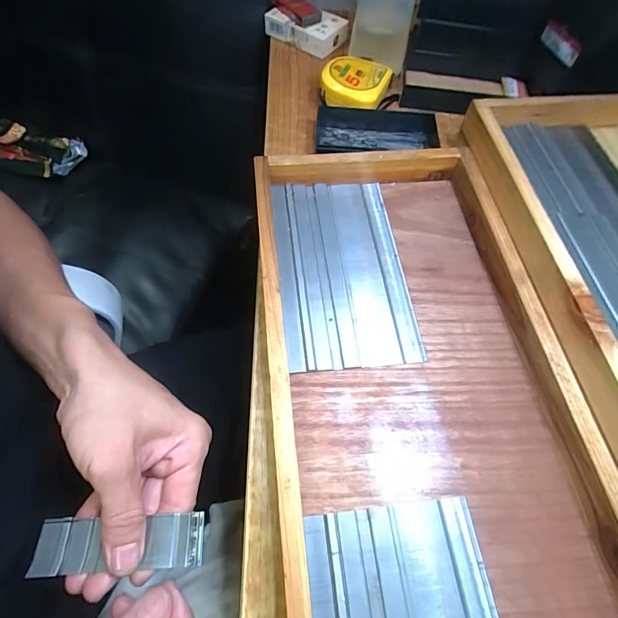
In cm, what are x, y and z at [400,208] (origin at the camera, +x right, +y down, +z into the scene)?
(8.6, -9.5, 35.5)

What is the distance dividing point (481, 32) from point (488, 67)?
0.04m

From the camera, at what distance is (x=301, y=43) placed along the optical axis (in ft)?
1.55

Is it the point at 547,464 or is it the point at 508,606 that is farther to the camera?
the point at 547,464

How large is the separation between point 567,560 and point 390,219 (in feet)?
0.90

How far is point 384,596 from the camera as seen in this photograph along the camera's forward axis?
0.21m

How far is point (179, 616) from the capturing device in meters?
0.21

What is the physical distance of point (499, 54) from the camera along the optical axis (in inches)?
17.72

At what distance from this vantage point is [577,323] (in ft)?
0.80

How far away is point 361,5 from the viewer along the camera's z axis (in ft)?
1.35

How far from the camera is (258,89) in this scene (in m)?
0.70

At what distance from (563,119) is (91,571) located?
523 millimetres

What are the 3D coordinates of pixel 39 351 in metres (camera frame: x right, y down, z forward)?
(-0.185, 0.029, 0.260)

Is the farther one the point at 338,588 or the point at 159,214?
the point at 159,214

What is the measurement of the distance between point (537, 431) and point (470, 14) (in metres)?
0.44

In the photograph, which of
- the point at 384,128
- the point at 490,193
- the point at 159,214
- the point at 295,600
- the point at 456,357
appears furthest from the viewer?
the point at 159,214

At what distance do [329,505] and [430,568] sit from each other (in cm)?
6.7

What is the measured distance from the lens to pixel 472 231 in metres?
0.34

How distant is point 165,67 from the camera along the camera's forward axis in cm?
71.5

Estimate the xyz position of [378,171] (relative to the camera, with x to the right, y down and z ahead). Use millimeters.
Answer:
(65, -129, 356)

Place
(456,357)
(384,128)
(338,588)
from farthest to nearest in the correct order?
(384,128) → (456,357) → (338,588)

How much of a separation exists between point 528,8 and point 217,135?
644mm

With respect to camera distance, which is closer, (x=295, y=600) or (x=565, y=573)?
(x=295, y=600)
